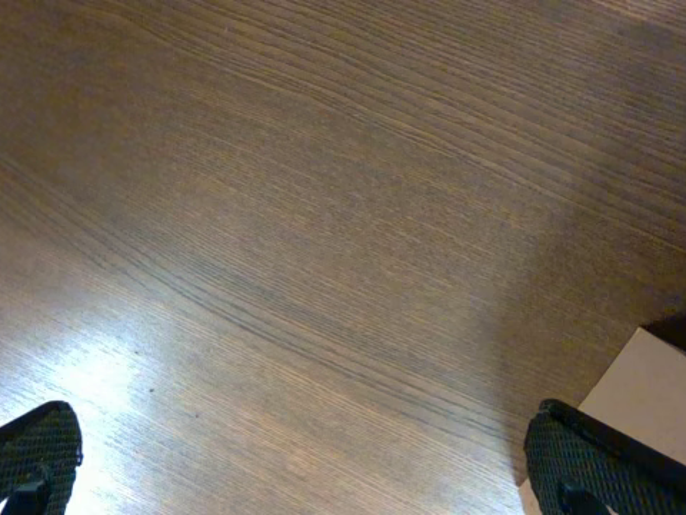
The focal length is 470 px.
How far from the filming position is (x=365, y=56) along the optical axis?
0.292 meters

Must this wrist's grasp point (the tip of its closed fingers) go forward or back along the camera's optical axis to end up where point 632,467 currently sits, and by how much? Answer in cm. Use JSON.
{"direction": "back", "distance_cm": 2.6}

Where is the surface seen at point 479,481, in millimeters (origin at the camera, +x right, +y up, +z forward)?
(93, -153, 323)

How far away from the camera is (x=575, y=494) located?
85 millimetres

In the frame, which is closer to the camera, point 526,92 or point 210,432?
point 526,92

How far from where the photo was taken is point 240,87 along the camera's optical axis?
1.008 feet

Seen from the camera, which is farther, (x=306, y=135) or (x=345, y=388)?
(x=345, y=388)

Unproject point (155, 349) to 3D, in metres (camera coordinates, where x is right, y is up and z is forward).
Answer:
(-0.145, -0.071, 0.349)

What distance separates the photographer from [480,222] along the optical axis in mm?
296

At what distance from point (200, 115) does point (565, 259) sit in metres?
0.255

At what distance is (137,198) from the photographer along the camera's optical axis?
1.089ft

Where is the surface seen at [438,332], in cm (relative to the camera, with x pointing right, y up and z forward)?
(6.2, -5.0, 31.1)

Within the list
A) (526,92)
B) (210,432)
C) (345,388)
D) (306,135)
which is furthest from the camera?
(210,432)

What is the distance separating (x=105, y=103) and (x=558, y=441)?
1.148ft

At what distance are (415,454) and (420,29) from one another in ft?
0.916

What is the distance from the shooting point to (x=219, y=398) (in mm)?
347

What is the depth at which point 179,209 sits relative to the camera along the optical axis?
12.91 inches

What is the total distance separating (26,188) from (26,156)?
24 millimetres

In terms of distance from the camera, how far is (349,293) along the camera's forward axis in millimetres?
317

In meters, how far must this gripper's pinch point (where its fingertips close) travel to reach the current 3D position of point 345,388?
0.241

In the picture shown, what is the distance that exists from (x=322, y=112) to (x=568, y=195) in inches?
6.27

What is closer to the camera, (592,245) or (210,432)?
(592,245)

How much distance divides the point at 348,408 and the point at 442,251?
0.425 feet

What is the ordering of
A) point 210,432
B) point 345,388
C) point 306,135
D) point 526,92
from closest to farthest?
point 526,92 < point 306,135 < point 345,388 < point 210,432

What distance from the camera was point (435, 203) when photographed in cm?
29.9

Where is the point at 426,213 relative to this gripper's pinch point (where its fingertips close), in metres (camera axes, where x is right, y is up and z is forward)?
(0.060, 0.062, 0.206)

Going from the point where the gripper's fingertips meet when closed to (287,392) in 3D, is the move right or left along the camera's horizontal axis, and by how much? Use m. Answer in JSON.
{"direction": "left", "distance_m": 0.033}
